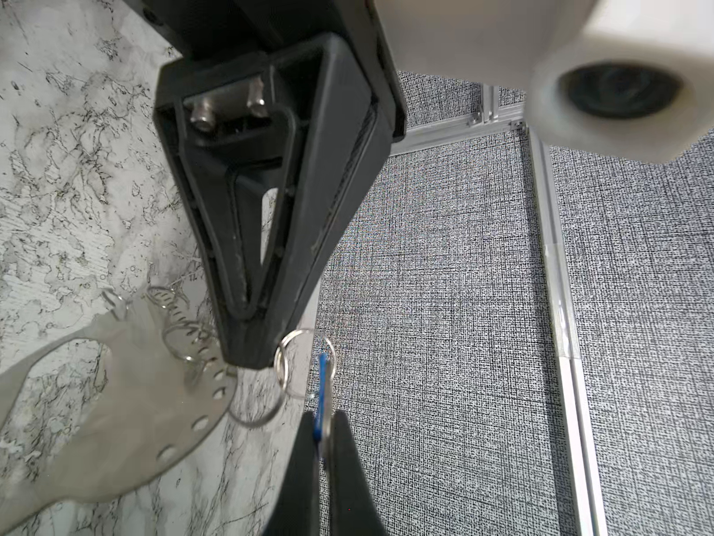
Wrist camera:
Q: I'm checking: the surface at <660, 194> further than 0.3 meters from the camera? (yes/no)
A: yes
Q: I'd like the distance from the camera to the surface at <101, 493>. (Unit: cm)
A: 28.0
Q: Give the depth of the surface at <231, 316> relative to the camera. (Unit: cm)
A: 8.5
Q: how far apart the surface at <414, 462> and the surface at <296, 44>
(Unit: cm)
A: 64.8
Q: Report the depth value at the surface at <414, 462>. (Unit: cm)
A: 57.7
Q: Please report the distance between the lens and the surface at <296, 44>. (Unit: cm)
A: 6.9
